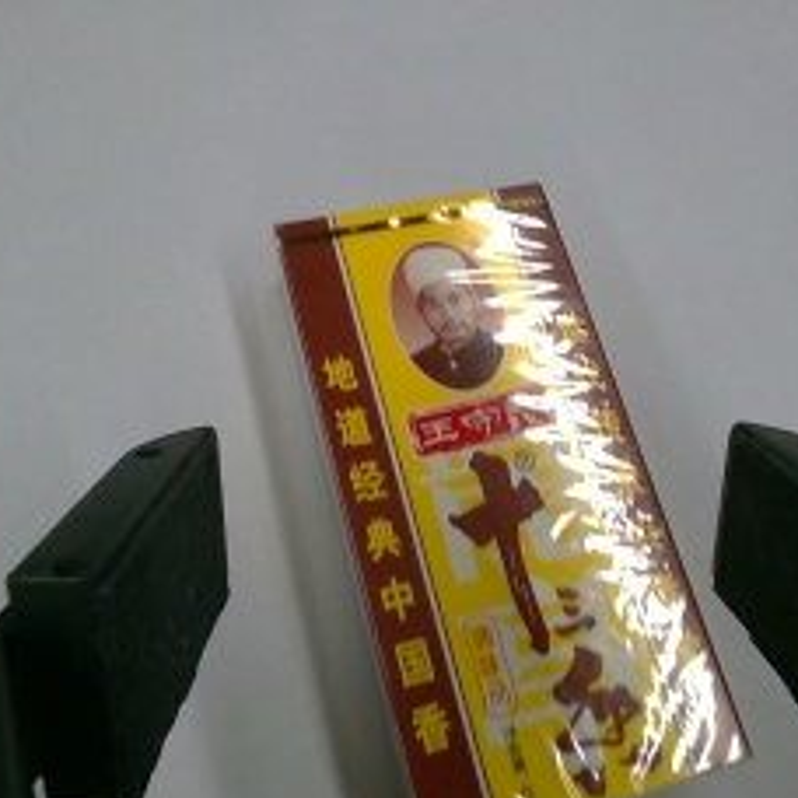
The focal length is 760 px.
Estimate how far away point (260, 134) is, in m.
0.187
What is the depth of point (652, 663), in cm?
13.2
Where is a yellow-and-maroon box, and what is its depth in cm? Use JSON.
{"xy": [561, 708], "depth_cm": 12.8}
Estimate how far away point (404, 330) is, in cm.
14.8
